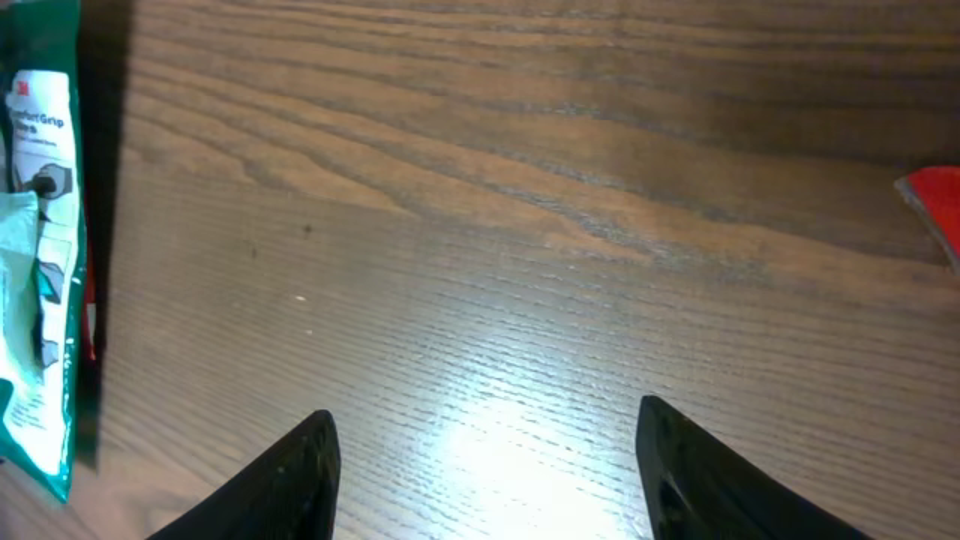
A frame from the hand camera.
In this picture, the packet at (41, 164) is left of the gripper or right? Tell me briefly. Left, I think.
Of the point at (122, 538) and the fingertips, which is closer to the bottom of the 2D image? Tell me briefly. The point at (122, 538) is nearer the bottom of the 2D image than the fingertips.
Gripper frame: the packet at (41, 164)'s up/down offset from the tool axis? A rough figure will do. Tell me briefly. Offset is 1 centimeter up.
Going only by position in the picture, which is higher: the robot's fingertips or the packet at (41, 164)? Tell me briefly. The packet at (41, 164) is higher in the picture.
